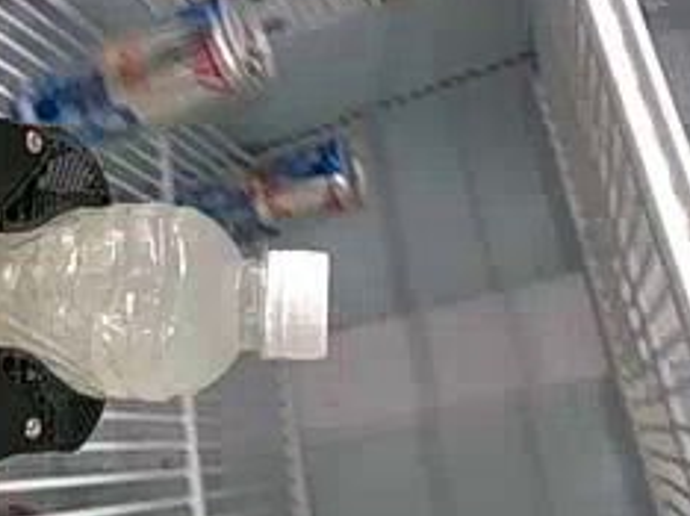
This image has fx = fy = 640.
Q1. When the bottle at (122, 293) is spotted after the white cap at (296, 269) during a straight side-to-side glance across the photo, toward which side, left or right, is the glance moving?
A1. Left

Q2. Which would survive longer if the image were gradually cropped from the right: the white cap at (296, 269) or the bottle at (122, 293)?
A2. The bottle

